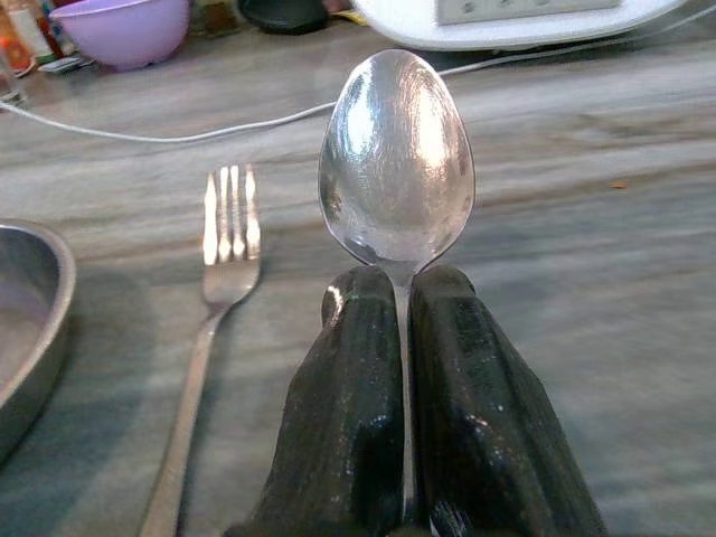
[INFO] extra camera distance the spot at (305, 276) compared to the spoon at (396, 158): 51 mm
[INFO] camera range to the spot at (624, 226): 175 mm
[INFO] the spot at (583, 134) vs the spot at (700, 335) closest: the spot at (700, 335)
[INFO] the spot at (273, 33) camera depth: 546 mm
